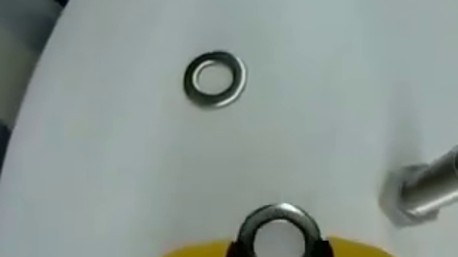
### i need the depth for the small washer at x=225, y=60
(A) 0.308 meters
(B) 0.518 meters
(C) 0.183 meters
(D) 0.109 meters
C

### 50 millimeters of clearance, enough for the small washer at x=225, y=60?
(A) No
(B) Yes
B

